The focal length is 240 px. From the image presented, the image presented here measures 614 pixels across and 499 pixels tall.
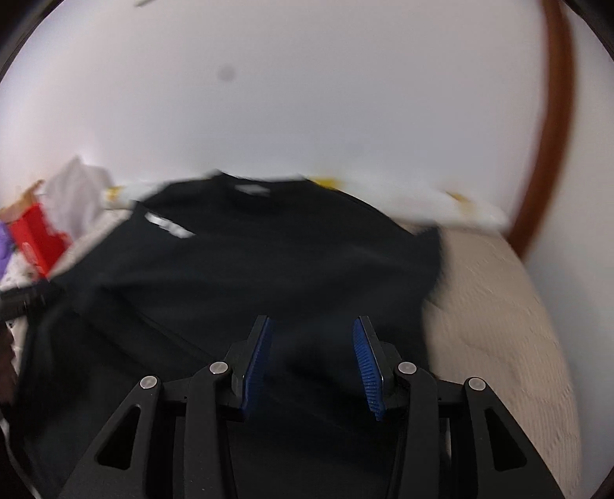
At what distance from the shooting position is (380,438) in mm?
138

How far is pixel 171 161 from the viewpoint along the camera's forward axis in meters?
0.439

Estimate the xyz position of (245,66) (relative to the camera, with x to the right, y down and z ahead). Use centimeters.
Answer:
(-10.6, -31.7, 32.1)

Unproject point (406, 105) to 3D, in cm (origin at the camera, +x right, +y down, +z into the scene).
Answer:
(16.8, -24.9, 33.7)

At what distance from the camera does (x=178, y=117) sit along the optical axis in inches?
14.93

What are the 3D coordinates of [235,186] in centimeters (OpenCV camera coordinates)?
(-12.3, -10.9, 39.9)

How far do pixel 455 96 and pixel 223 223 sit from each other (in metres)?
0.460

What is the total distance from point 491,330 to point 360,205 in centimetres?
27.1

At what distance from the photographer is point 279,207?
38.5cm

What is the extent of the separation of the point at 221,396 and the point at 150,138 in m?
0.545

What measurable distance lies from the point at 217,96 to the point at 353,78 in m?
0.239

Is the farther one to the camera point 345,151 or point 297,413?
point 345,151

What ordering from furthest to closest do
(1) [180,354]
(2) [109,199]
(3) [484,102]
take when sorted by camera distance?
(2) [109,199] > (3) [484,102] > (1) [180,354]

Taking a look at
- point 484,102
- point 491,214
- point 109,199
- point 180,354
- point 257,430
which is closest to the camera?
point 257,430

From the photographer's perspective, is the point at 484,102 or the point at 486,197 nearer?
the point at 484,102

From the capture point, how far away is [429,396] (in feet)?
0.191

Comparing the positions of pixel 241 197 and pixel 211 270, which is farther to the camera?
pixel 241 197

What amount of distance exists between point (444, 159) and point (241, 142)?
379 mm

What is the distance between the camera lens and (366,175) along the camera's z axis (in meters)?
0.425

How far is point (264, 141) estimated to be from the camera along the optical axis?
0.407m

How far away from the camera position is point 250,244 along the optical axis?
340mm

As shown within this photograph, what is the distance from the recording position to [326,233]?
0.354 metres

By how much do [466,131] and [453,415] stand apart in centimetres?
46.5
